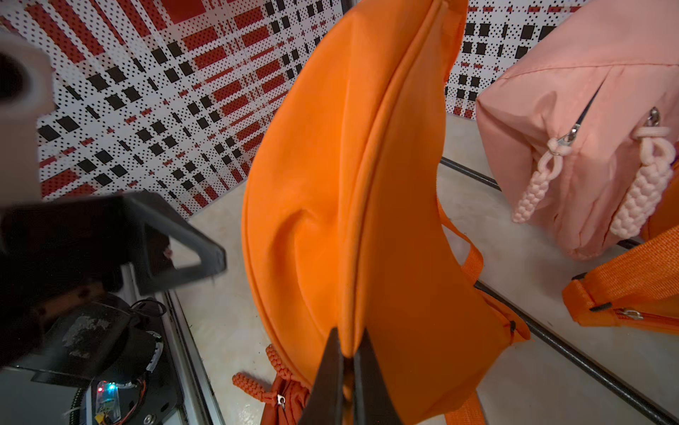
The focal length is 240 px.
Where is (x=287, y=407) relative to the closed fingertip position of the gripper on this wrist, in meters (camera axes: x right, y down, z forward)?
(-0.064, 0.165, 0.183)

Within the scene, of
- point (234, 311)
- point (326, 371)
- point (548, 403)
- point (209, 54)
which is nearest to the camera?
point (326, 371)

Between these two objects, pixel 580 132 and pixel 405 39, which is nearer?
pixel 405 39

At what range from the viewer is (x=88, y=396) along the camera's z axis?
0.340 meters

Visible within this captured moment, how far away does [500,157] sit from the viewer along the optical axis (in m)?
0.267

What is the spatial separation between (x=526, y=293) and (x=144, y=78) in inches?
28.73

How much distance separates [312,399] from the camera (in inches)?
2.44

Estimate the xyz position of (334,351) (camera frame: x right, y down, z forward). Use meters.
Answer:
(-0.002, 0.043, 0.077)

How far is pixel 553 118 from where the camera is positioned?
20.3 centimetres

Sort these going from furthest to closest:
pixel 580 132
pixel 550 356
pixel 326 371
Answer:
1. pixel 550 356
2. pixel 580 132
3. pixel 326 371

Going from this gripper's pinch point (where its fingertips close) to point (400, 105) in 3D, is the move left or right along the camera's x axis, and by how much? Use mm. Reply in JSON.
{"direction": "right", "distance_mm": 17}

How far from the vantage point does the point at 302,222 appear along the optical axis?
0.305ft

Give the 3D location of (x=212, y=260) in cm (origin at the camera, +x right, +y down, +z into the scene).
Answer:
(-8.2, 3.0, 15.1)

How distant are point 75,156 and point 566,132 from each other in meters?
0.721

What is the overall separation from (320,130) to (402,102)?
29 mm

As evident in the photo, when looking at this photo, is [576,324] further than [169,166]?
No

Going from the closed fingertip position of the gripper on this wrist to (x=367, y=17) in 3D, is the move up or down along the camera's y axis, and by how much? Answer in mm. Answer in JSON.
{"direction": "up", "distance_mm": 105}

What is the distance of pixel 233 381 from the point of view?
12.73 inches

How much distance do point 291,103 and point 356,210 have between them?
1.77 inches

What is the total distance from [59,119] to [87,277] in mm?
455

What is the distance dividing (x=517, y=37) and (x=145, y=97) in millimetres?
735

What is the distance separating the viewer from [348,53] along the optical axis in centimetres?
7.6

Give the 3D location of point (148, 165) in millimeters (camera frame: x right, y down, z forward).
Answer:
(-424, -88, 519)

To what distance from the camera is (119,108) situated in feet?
1.474

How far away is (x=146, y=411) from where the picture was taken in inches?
12.39

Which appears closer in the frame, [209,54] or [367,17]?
[367,17]

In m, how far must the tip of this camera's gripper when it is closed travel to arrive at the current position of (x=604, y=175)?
0.253
